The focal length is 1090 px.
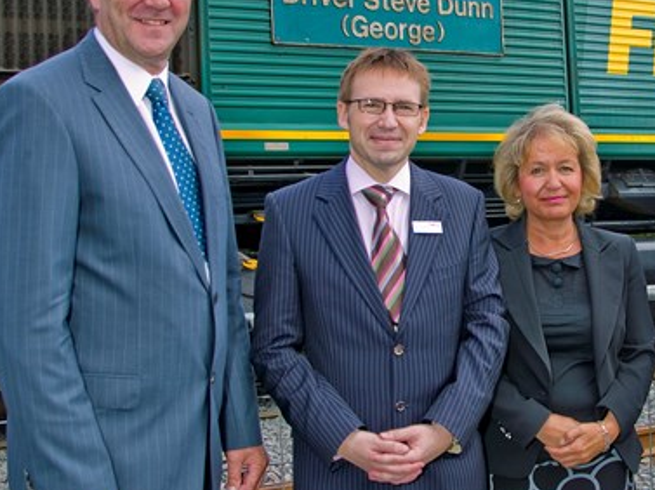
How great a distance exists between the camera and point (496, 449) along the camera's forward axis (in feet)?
8.95

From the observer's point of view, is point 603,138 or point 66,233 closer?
point 66,233

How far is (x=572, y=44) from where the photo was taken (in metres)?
8.09

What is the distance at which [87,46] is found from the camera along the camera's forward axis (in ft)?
7.53

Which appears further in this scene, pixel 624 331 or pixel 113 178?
pixel 624 331

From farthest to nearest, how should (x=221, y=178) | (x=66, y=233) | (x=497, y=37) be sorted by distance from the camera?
1. (x=497, y=37)
2. (x=221, y=178)
3. (x=66, y=233)

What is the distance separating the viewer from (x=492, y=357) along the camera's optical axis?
8.53 ft

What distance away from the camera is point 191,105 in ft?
8.10

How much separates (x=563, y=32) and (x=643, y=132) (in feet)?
3.57

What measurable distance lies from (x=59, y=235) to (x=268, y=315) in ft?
2.16

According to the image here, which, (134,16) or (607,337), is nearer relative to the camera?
(134,16)

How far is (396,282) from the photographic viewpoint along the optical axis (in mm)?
2605

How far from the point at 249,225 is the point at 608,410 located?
4.52 metres

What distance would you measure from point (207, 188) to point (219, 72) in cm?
458

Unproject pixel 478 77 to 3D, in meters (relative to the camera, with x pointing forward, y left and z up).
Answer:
(7.63, -1.06, 1.18)

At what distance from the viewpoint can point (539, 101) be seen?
7.92 metres

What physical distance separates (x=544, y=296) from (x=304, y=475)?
30.6 inches

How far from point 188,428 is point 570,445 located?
98 centimetres

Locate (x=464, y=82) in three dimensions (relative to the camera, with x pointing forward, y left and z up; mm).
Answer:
(7557, -954, 1128)

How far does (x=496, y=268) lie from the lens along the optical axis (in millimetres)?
2745

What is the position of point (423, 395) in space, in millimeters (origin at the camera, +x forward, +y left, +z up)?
(2553, -226, -356)

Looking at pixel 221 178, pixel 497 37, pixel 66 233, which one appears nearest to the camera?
pixel 66 233

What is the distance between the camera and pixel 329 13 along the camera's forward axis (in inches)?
278
